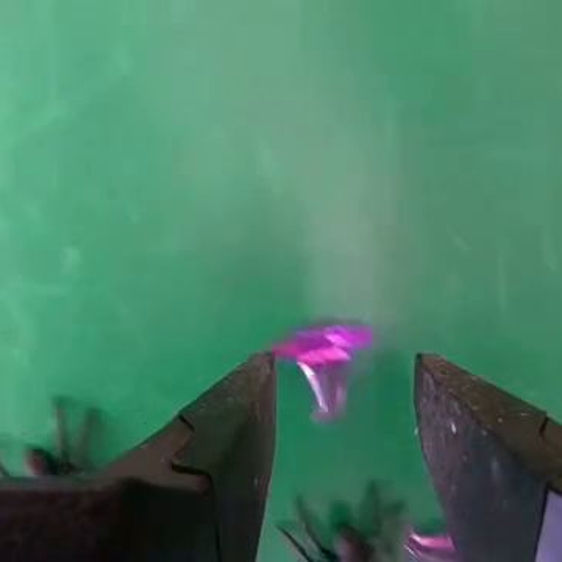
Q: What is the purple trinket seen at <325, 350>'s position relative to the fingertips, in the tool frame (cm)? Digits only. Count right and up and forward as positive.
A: (-0.4, 0.0, 1.1)
